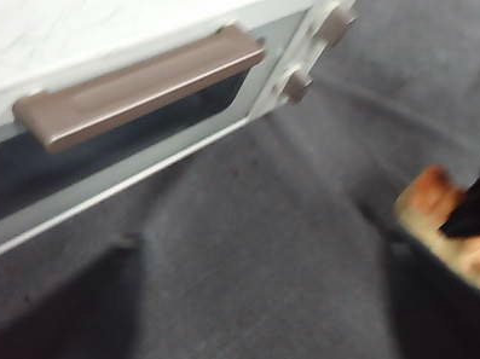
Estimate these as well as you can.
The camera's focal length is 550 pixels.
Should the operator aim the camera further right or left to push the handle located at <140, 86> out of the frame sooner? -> right
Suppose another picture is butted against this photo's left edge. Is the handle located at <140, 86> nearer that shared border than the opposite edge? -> yes
